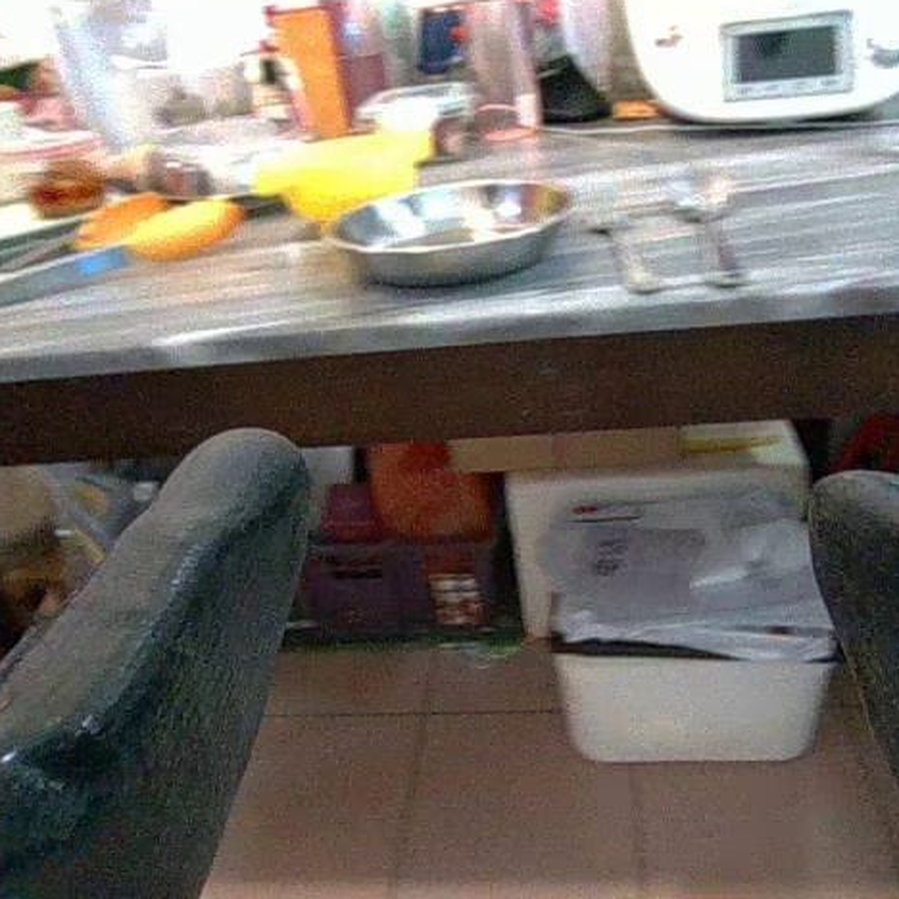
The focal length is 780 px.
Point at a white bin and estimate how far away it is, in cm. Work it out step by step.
Pixel: (634, 707)
Endpoints: (566, 707), (819, 713)
Size in pixels = √((819 − 566)² + (713 − 707)²) = 253 px
Real size ≈ 29.5 cm
Depth = focal length × real size ÷ size in pixels = 780 × 29.5 ÷ 253 = 90.9 cm
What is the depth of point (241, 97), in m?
0.953
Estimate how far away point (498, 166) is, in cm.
75.4
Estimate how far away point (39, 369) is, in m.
0.459
